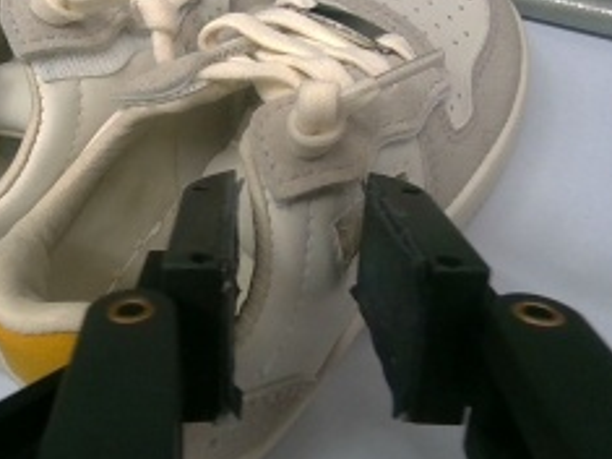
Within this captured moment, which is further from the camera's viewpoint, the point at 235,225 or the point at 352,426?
the point at 352,426

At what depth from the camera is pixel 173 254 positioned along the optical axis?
0.07m

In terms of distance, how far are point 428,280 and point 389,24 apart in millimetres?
78

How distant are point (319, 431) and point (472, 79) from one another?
0.09 m

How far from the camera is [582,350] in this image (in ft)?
0.22

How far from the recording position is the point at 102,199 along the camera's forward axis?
11.0 cm

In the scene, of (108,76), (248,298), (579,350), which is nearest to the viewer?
(579,350)

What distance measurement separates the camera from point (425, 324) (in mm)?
75

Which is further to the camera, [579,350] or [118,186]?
[118,186]

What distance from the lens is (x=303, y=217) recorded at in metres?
0.09

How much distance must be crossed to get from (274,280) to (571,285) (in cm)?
9.0

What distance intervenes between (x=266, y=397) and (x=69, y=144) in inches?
2.47

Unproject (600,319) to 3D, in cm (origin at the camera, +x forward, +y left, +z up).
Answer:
(14.0, -6.8, -2.1)

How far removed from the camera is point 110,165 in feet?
0.37

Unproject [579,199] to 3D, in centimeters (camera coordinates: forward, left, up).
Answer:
(15.5, -7.1, 0.8)

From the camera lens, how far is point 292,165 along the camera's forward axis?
0.09 metres

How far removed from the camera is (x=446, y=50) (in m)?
0.14

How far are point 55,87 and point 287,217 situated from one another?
5.8 cm

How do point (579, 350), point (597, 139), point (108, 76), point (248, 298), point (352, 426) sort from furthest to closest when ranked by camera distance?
point (597, 139) → point (352, 426) → point (108, 76) → point (248, 298) → point (579, 350)

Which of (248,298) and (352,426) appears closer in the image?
(248,298)

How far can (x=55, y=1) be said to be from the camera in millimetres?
106

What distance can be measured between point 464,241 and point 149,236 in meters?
0.07

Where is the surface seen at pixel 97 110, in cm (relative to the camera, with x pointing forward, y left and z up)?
(11.0, 4.3, 2.4)
